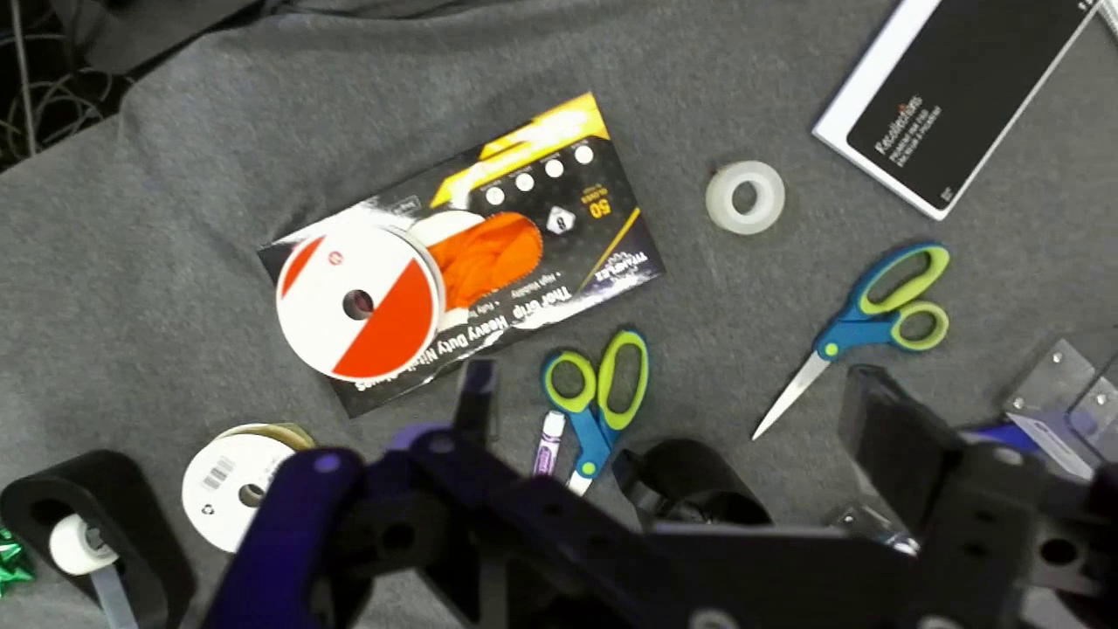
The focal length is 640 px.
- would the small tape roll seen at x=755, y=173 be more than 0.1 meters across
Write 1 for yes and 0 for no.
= 0
